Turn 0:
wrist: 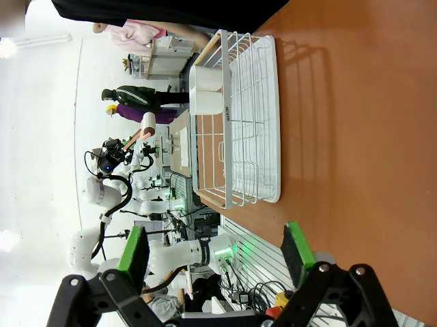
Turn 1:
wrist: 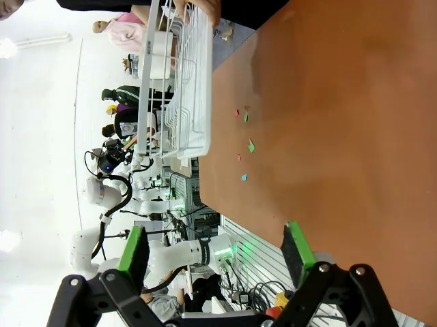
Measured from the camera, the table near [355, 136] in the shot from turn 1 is 0.4 metres away.
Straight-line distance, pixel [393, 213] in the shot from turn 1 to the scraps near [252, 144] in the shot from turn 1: 0.5 metres.
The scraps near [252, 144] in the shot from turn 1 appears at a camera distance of 0.7 metres.
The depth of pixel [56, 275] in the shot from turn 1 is 3.2 metres.
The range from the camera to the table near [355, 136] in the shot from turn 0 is 0.4 metres.
